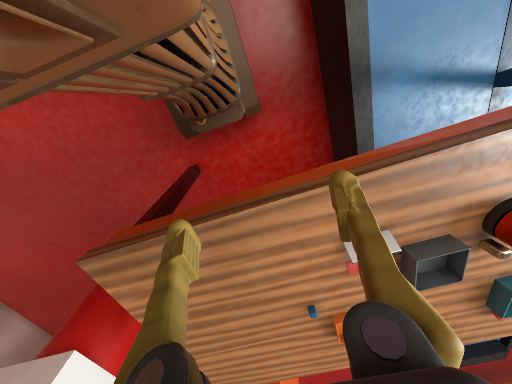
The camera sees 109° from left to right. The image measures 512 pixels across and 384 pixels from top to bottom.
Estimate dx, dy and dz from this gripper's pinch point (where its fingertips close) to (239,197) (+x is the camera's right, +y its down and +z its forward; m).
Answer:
(-0.048, 0.001, 0.373)

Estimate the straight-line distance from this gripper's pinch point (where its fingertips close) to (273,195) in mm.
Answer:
301

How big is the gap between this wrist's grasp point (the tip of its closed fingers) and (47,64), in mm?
201

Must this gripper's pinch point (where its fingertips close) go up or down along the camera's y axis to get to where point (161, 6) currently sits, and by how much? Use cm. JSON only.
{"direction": "up", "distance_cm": 15.1}

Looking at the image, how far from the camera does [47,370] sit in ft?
2.734

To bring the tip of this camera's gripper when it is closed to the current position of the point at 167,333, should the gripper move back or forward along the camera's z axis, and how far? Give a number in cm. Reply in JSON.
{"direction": "back", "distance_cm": 6.7}

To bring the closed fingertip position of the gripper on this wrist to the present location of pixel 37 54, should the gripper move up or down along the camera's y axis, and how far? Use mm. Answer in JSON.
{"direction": "up", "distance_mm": 107}

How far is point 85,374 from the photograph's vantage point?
890mm

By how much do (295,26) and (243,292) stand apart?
1225mm

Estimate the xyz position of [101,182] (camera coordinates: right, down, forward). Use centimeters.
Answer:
(-105.7, -6.5, 125.5)

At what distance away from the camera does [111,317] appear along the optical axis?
1131 millimetres

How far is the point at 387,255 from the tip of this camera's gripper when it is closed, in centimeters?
8.3

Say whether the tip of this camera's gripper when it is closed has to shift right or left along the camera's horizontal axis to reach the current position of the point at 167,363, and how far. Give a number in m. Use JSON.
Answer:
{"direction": "left", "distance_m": 0.029}

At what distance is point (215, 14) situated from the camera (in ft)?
2.406

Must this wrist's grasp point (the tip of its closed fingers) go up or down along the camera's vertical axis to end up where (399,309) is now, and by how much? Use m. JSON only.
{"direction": "down", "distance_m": 0.018}

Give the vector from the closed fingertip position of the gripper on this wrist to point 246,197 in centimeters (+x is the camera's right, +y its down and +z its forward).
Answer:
(-2.8, 0.0, 35.9)

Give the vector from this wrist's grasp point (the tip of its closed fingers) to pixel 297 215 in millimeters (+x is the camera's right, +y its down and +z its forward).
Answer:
(94, 40, 291)

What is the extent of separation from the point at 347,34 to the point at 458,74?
22.75 inches

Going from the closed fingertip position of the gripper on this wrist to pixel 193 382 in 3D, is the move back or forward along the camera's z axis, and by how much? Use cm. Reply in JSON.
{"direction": "back", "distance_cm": 7.9}

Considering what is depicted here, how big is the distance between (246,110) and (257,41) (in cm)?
35.0
